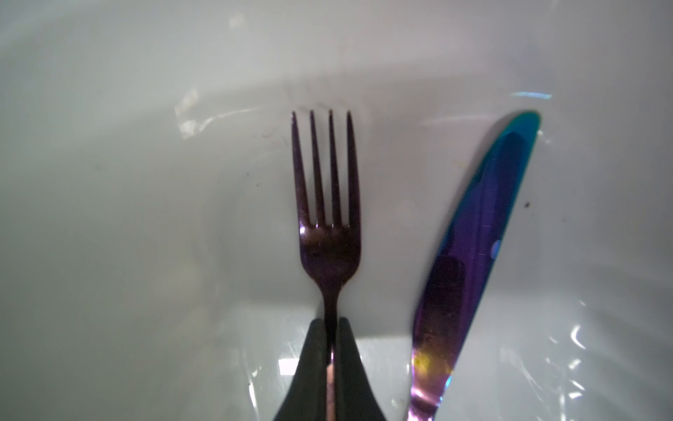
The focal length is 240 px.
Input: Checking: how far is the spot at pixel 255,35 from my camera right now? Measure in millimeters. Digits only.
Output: 82
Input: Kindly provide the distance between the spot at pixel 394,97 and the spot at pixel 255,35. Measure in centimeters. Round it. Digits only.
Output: 5
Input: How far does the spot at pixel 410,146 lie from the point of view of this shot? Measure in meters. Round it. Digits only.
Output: 0.08
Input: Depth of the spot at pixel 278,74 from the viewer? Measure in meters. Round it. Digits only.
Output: 0.08
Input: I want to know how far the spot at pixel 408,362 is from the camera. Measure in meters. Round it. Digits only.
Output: 0.10
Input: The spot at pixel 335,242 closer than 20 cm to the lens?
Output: Yes
